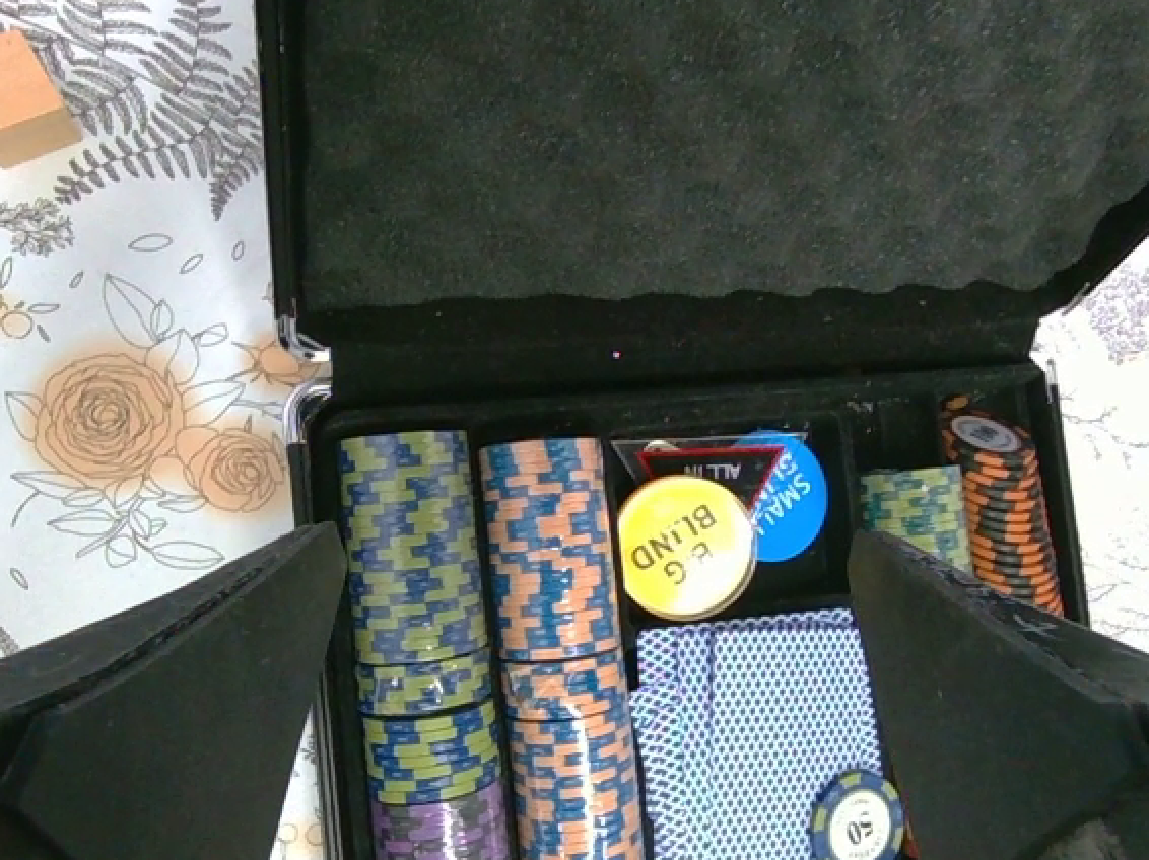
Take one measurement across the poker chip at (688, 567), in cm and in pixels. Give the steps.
Physical size ≈ 5.1 cm
Edge pixels: (688, 475), (688, 619)
Size in pixels = 619 - 475 = 144 px
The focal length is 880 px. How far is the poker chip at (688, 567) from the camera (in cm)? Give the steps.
Depth = focal length × physical size / size in pixels = 880 × 5.1 / 144 = 31.2 cm
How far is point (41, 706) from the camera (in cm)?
7.3
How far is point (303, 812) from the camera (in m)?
0.276
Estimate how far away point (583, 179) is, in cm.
23.7
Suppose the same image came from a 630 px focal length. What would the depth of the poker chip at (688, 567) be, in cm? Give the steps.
Depth = focal length × physical size / size in pixels = 630 × 5.1 / 144 = 22.3 cm
